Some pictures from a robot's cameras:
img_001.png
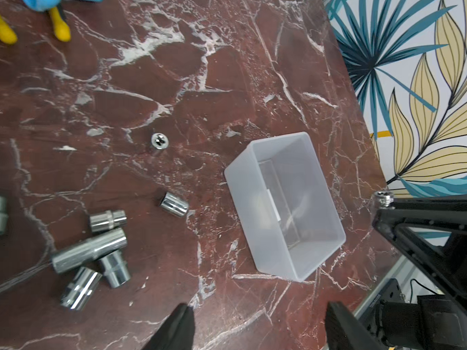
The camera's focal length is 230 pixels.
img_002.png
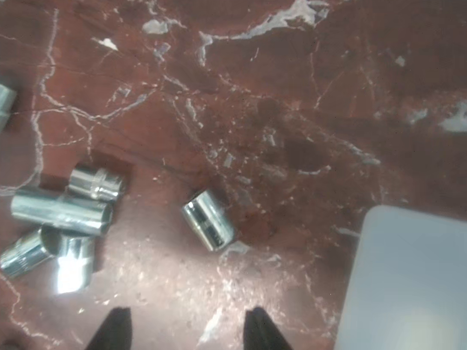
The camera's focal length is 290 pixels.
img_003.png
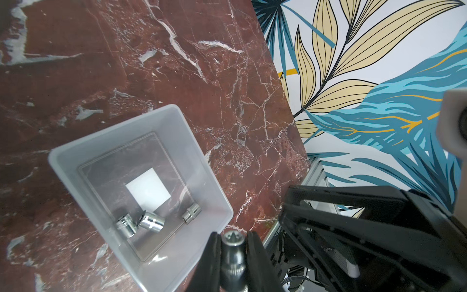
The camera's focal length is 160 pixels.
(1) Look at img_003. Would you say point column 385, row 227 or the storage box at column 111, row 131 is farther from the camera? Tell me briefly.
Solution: The storage box at column 111, row 131 is the farther one.
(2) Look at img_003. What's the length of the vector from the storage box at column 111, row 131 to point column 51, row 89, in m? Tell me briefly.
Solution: Best guess: 0.10 m.
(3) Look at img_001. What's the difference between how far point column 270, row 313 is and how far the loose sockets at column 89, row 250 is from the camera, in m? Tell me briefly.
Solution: 0.08 m farther.
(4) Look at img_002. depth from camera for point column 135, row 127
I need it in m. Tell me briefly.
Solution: Somewhere near 0.15 m.
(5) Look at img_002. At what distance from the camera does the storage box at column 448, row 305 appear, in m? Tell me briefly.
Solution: It's roughly 0.16 m from the lens.
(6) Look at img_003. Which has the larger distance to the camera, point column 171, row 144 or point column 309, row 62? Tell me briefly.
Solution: Point column 309, row 62, I'd say.
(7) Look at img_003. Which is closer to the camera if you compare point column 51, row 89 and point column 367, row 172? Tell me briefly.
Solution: It's point column 51, row 89.
